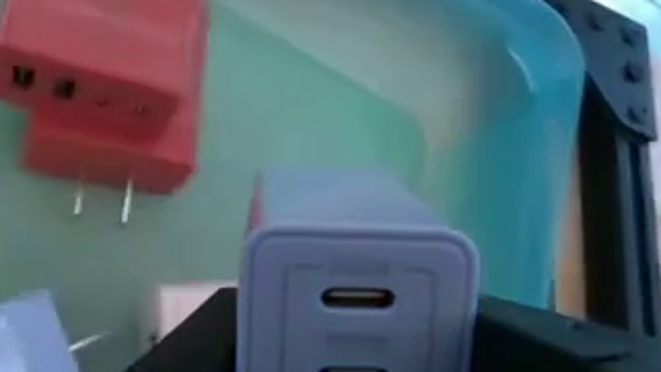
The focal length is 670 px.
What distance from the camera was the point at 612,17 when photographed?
312mm

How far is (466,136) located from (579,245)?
63 mm

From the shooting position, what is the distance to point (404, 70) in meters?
0.276

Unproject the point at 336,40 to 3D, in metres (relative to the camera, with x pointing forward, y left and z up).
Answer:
(0.266, -0.002, 0.057)

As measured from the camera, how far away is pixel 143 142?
178 mm

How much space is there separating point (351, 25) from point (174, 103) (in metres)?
0.124

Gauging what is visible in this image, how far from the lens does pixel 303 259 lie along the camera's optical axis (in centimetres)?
7.8

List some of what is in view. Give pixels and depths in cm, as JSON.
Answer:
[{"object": "lavender charger block", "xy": [353, 321], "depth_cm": 8.0}, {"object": "red block", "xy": [93, 31], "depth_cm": 15.6}]

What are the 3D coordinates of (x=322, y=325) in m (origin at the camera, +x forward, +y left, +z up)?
(0.079, 0.001, -0.017)

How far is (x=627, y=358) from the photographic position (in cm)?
6.4

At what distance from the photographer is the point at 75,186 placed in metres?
0.197

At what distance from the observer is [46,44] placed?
149 millimetres

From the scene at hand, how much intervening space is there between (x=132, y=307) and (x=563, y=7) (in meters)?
0.220

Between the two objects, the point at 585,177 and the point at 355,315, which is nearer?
the point at 355,315

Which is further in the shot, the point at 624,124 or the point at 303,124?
the point at 624,124

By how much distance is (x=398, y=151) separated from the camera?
10.25 inches

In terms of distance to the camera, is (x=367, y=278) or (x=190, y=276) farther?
(x=190, y=276)

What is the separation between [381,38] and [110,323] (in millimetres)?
157
